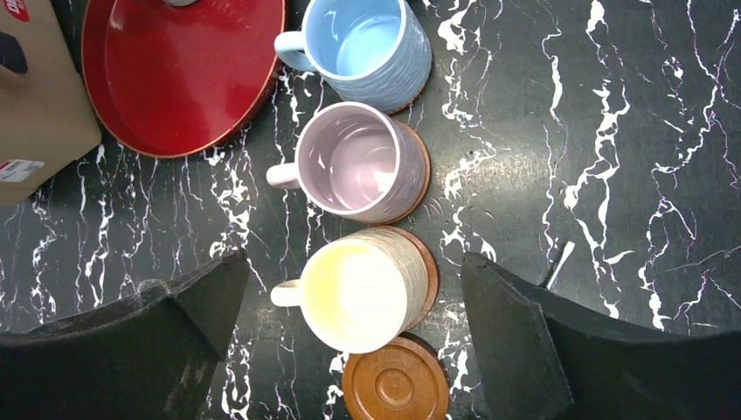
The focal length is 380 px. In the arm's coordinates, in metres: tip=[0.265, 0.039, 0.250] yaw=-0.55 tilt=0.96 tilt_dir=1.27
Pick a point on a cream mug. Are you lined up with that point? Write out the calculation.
Cream mug: pixel (354, 297)
Going straight down, the gripper lands at: (440, 242)
Offset right in the picture ≈ -0.065 m
Offset up in the picture ≈ -0.047 m
Picture right, in the arm's axes = (cos(yaw), sin(yaw)) = (cos(-0.55), sin(-0.55)) = (0.853, -0.523)
Picture up, in the arm's axes = (-sin(yaw), cos(yaw)) = (0.523, 0.853)
Move = offset right · picture right + offset up · picture up = -0.065 · (0.853, -0.523) + (-0.047) · (0.523, 0.853) = (-0.080, -0.006) m
New position = tip + move = (0.265, 0.039) + (-0.080, -0.006) = (0.185, 0.033) m
Distance to move = √((-0.080)² + (-0.006)²) = 0.080 m
Lined up (within 0.02 m)? 0.080 ≥ 0.02, so no
